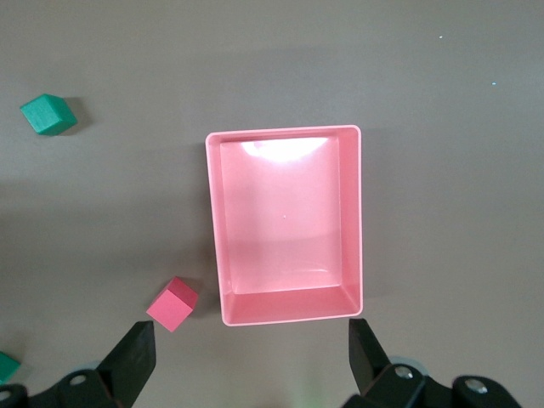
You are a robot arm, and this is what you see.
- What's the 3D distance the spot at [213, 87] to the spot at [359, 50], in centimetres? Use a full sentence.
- The segment joining the spot at [213, 87] and the spot at [359, 50] has a length of 26.6 cm.
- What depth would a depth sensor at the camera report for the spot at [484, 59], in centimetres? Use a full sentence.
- The spot at [484, 59] has a depth from the camera of 59.0 cm.
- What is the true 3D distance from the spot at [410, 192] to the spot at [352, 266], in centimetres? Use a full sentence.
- As the crow flies, the spot at [410, 192] to the spot at [352, 266] is 18.4 cm.
